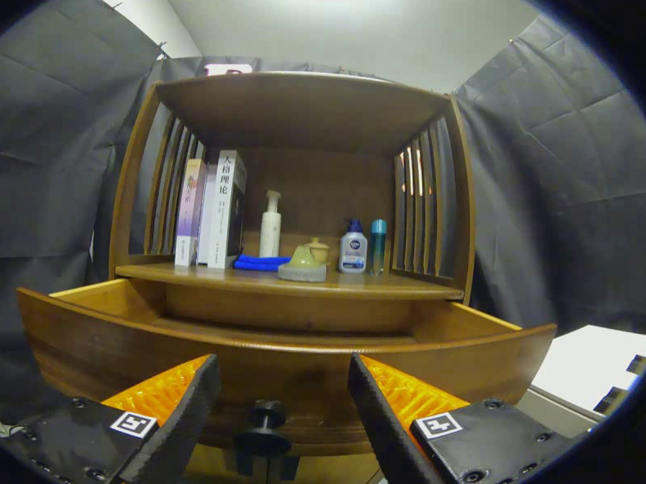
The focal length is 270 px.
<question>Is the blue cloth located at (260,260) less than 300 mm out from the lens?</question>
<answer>no</answer>
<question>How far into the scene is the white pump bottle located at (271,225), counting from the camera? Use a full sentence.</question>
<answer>The estimated depth of the white pump bottle located at (271,225) from the camera is 582 mm.</answer>
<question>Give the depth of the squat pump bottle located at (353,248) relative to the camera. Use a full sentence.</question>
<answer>The depth of the squat pump bottle located at (353,248) is 613 mm.</answer>
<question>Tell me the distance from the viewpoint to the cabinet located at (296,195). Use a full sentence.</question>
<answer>The picture puts the cabinet located at (296,195) at a depth of 699 mm.</answer>
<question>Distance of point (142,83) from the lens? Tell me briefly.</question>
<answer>The camera is separated from point (142,83) by 916 mm.</answer>
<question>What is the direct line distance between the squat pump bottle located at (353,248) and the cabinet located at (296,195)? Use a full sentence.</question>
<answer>The direct distance between the squat pump bottle located at (353,248) and the cabinet located at (296,195) works out to 227 mm.</answer>
